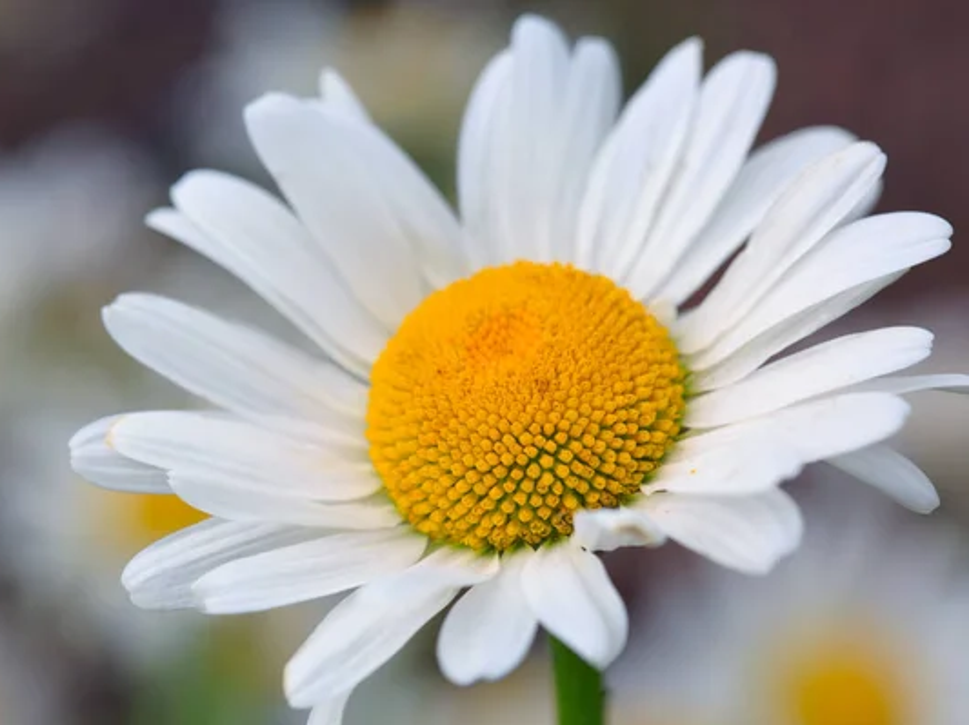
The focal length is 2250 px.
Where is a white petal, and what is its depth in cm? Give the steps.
Location: (833, 275)
Endpoints: (691, 358), (942, 220)
Size in pixels = √((942 − 691)² + (358 − 220)²) = 286 px
Actual size ≈ 1.3 cm
Distance from the camera = focal length × actual size / size in pixels = 2250 × 1.3 / 286 = 10.2 cm
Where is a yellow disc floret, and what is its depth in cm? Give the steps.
Location: (520, 404)
Endpoints: (379, 469), (669, 338)
Size in pixels = √((669 − 379)² + (469 − 338)²) = 318 px
Actual size ≈ 1.5 cm
Distance from the camera = focal length × actual size / size in pixels = 2250 × 1.5 / 318 = 10.6 cm
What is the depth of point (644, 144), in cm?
11.8
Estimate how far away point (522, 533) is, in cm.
10.6
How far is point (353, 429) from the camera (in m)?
0.117
